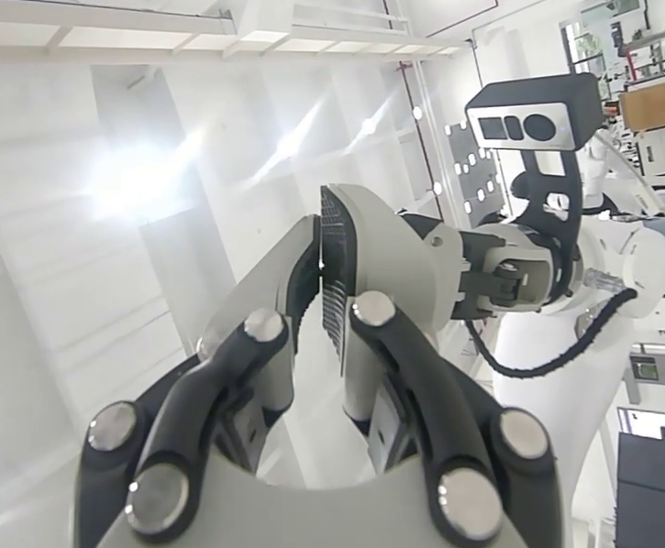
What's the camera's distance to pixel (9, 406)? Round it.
4.1 metres

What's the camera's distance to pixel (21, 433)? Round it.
4.2 metres

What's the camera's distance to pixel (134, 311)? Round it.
4.7 metres

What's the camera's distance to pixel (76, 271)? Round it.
4.3 metres

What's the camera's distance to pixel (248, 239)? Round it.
5.5 metres

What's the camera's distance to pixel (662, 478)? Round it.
4.7 metres

